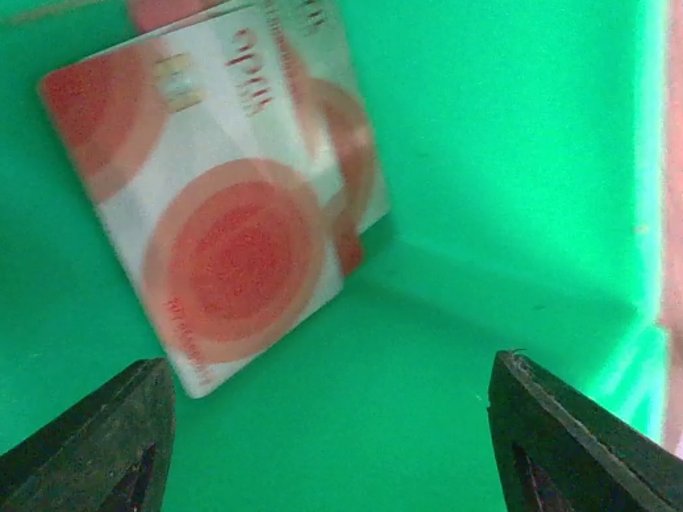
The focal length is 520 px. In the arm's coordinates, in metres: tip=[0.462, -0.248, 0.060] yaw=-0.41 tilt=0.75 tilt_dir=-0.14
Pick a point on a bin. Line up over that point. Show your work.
Bin: pixel (503, 4)
Going straight down, the gripper lands at: (204, 305)
Offset right in the picture: about 0.045 m
Offset up in the picture: about 0.070 m
Picture right, in the arm's axes = (cos(yaw), sin(yaw)) = (cos(-0.41), sin(-0.41)) = (0.917, -0.399)
Picture up, in the arm's axes = (-sin(yaw), cos(yaw)) = (0.399, 0.917)
Move = offset right * picture right + offset up * picture up = 0.045 * (0.917, -0.399) + 0.070 * (0.399, 0.917) = (0.069, 0.046) m
Target = tip + move = (0.462, -0.248) + (0.069, 0.046) = (0.531, -0.202) m
Distance to move = sqrt(0.069^2 + 0.046^2) = 0.083 m
Already lined up (within 0.02 m)? 0.083 >= 0.02, so no
